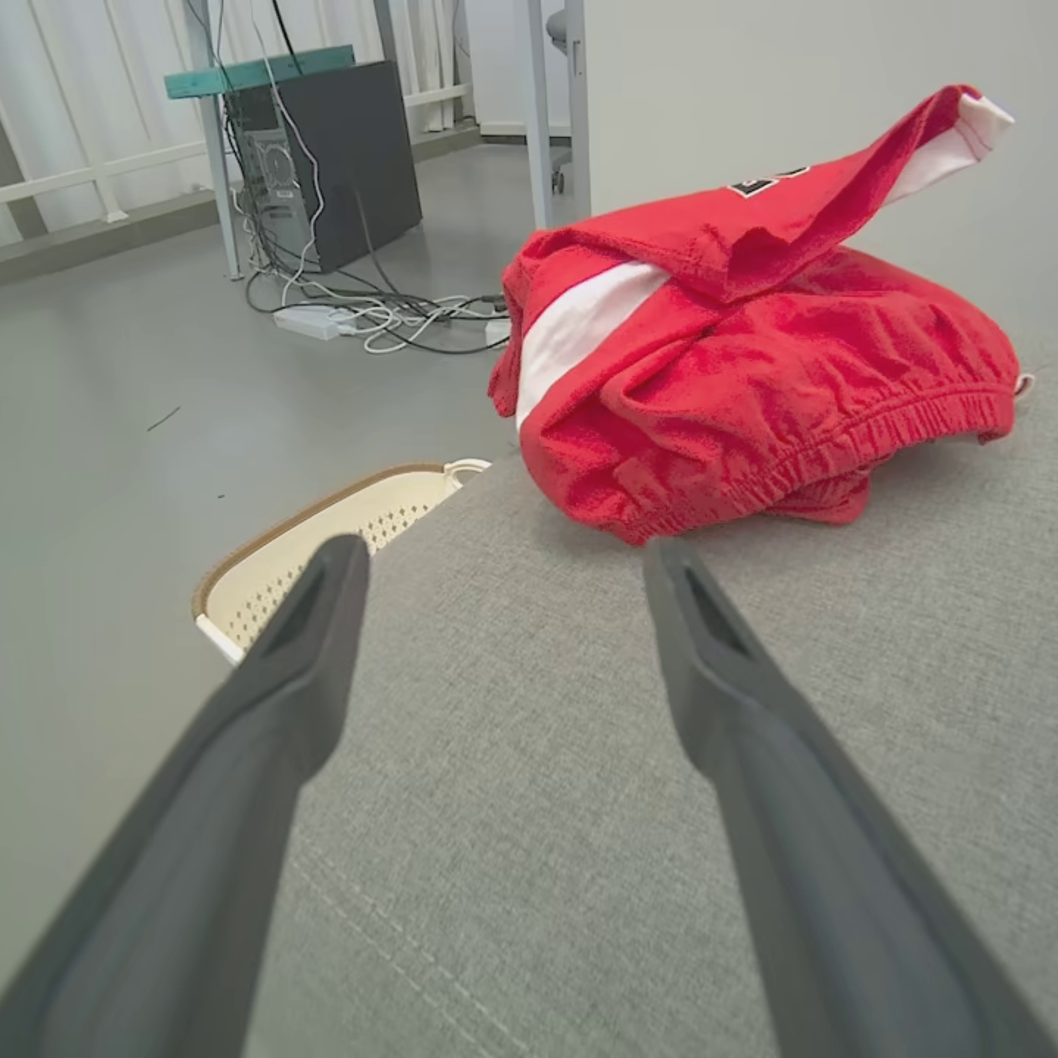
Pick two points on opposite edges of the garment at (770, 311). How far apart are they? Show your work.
Real span ~ 14.0 cm
Endpoints: (726, 186), (845, 523)
Span in the image = sqrt((845 - 726)**2 + (523 - 186)**2) = 357 px
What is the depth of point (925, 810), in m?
0.188
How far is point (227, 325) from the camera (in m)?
1.556
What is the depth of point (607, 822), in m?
0.205
